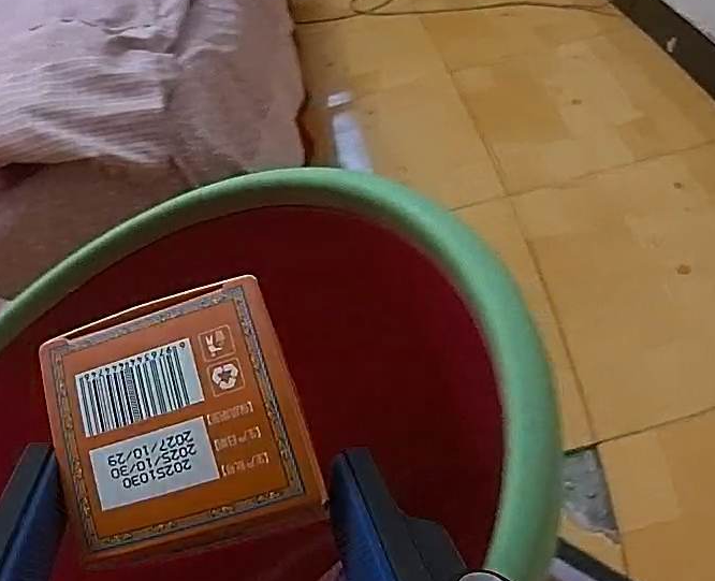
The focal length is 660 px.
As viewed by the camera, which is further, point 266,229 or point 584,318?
point 584,318

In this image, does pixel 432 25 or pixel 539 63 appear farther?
pixel 432 25

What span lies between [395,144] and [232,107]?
0.590 meters

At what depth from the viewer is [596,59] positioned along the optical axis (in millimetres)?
1364

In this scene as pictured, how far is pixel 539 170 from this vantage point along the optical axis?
3.800 feet

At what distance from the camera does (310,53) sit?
1788 mm

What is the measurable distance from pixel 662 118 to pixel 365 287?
1.134 m

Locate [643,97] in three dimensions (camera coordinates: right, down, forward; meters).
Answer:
(0.597, -0.378, 1.223)

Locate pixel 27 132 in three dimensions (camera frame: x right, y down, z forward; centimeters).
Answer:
(-33.1, -16.5, 60.5)

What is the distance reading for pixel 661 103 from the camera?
1196 millimetres

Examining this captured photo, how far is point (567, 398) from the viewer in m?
0.824

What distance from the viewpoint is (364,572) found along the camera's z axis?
96 mm

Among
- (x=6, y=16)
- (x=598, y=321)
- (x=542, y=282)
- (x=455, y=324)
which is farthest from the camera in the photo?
(x=6, y=16)

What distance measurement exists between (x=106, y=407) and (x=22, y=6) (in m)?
1.400

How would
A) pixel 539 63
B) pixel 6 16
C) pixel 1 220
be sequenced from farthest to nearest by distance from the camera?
pixel 539 63, pixel 6 16, pixel 1 220

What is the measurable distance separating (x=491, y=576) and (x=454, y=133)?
128.8cm

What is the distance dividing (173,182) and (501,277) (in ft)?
1.767

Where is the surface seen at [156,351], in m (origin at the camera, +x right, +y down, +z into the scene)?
(-0.036, 0.011, 0.115)

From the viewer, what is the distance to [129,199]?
2.165ft

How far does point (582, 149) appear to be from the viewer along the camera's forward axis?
3.822 ft

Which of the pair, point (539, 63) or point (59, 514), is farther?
point (539, 63)

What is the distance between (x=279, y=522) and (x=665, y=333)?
0.861m

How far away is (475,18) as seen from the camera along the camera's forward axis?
1.657m
